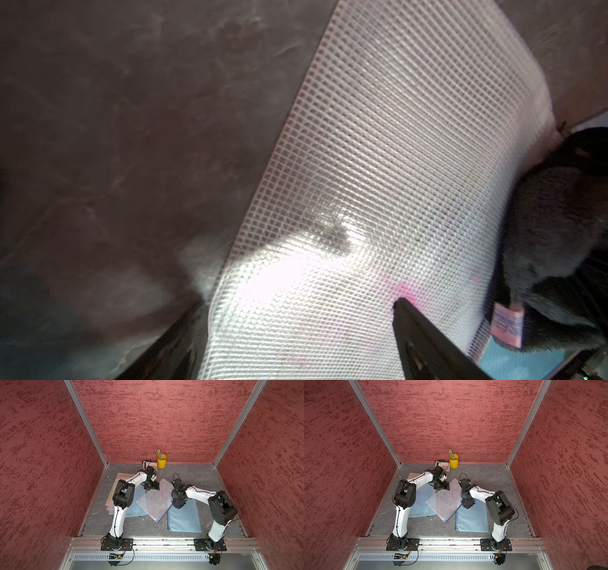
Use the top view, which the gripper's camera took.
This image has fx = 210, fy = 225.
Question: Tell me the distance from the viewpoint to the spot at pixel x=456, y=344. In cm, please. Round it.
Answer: 19 cm

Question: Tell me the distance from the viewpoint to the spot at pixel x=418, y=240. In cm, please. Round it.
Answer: 13 cm

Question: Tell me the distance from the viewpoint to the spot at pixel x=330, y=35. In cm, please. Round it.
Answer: 8 cm

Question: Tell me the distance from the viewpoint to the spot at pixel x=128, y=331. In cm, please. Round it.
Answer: 9 cm

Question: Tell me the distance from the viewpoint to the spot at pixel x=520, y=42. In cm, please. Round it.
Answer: 11 cm

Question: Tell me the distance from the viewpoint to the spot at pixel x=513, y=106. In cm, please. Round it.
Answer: 13 cm

